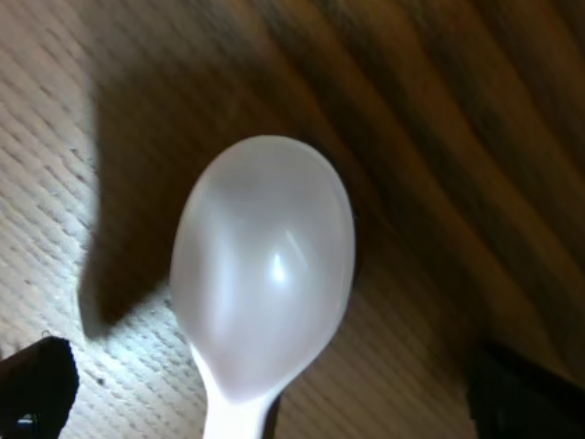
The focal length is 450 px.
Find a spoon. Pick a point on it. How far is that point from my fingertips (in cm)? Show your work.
Where the fingertips would meet: pixel (262, 363), depth: about 9.5 cm
Spoon: pixel (265, 245), depth: about 7.6 cm
Forward = object depth - fingertip depth = 7.6 - 9.5 = -1.9 cm
Right of the fingertips: about 0.1 cm
Down from the fingertips: about -2.7 cm
Distance = sqrt(forward^2 + right^2 + down^2) = sqrt((-1.9)^2 + 0.1^2 + (-2.7)^2) = 3.3 cm
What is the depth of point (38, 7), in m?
0.076
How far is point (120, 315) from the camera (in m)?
0.099
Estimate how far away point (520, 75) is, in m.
0.073
